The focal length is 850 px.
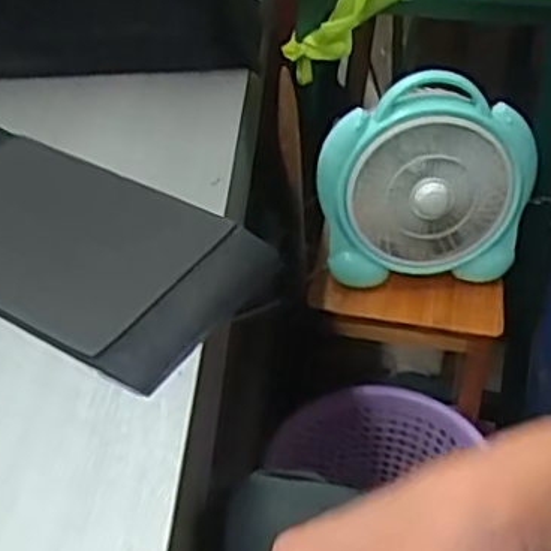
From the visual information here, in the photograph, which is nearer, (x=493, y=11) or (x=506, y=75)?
(x=493, y=11)

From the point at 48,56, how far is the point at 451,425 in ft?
2.11

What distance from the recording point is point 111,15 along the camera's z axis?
71.9 centimetres

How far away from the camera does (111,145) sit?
2.211 ft

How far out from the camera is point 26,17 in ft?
2.38

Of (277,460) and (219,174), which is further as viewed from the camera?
(277,460)

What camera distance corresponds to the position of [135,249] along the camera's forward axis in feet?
1.96

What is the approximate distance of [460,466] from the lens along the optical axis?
331mm

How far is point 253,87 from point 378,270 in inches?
11.35

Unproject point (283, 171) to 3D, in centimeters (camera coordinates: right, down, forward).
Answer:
(0.9, -11.0, 88.7)

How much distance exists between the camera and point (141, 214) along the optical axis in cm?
62.3

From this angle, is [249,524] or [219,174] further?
[219,174]

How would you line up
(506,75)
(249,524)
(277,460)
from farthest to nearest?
(506,75)
(277,460)
(249,524)

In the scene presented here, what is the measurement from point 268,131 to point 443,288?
0.30m

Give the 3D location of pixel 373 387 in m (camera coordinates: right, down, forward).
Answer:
(0.121, 0.136, 1.063)

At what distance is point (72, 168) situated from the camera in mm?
661

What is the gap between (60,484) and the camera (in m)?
0.46

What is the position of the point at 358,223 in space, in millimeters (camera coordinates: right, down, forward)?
(95, -60, 971)

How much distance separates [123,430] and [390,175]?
21.11 inches

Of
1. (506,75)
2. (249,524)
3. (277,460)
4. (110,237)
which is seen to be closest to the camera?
(249,524)

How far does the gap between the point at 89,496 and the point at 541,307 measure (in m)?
0.96

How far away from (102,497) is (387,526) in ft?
0.63

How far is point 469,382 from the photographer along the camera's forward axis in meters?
1.02
